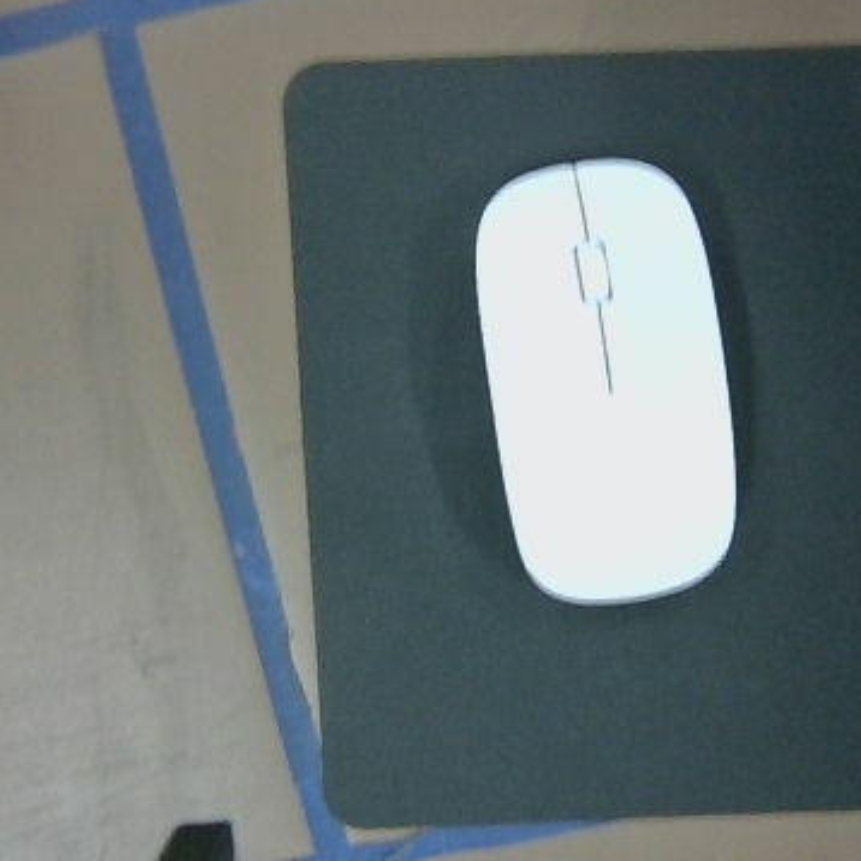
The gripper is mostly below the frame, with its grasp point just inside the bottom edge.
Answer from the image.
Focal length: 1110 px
Q: Is the mouse seen at column 595, row 299 sitting left or right of the fingertips?
A: Right.
Q: Looking at this photo, what's the depth of the mouse seen at column 595, row 299?
A: About 10.6 inches.
Q: From the gripper's perspective, how far above or below its aim is the mouse seen at column 595, row 299?
A: Up: 3.2 inches.
